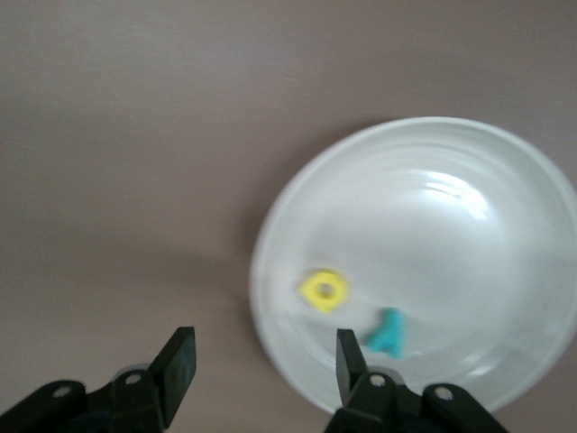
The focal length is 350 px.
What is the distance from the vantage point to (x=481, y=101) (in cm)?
20.9

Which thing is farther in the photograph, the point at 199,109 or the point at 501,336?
the point at 501,336

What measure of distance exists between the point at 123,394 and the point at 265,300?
11.2 centimetres

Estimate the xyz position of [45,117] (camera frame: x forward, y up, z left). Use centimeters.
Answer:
(21.0, 6.1, 14.9)

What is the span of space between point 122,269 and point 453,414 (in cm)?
20.8

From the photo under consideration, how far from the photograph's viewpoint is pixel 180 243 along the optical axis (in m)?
0.23

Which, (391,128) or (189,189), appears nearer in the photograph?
(391,128)

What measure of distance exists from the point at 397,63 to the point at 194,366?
19.6 centimetres

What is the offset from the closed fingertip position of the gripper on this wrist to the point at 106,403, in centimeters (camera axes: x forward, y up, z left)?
(-5.7, 0.2, 4.6)

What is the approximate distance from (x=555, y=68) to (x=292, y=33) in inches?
6.18

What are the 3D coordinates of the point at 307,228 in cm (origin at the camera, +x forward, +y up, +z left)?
(21.4, -0.7, -1.0)

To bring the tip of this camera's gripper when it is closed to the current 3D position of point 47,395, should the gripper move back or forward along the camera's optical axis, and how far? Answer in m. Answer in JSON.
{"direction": "back", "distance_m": 0.063}

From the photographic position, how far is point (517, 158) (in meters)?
0.20

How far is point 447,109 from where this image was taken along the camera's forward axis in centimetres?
21.0

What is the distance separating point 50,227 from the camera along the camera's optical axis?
0.23 metres

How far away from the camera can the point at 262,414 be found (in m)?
0.25

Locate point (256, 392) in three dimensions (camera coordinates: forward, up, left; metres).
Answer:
(0.251, -0.126, 0.025)

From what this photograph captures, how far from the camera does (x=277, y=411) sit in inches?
10.00

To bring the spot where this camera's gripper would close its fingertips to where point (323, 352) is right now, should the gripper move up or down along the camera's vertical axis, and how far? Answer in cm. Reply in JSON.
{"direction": "down", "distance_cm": 3.1}

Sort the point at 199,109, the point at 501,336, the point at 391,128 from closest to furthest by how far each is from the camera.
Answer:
the point at 391,128 < the point at 199,109 < the point at 501,336

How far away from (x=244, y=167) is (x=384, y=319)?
0.14m

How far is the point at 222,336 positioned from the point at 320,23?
209 mm

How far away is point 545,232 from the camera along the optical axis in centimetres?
20.9

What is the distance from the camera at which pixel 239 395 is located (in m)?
0.25

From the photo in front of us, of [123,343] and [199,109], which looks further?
[123,343]

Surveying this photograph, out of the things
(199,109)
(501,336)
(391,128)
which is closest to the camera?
(391,128)

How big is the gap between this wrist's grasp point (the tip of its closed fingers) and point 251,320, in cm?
7.8
